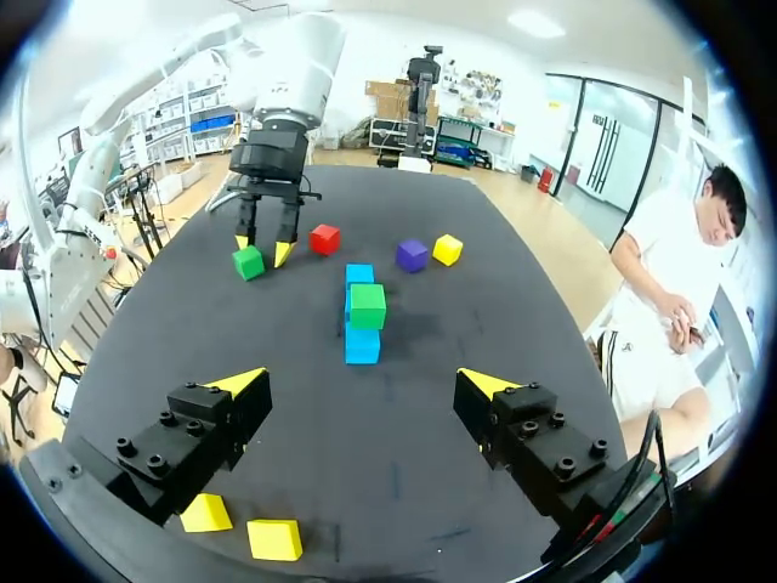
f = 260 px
The width across the green cube @ x=368, y=298 works out to 2.9 cm.
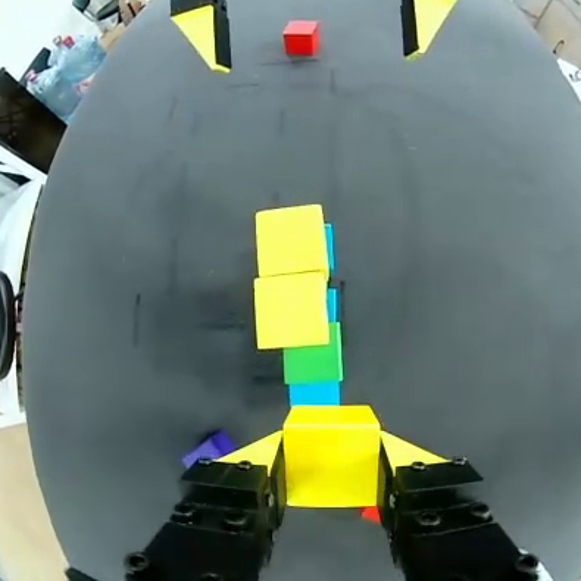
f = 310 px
The width across the yellow cube @ x=291, y=318 works out to 3.0 cm.
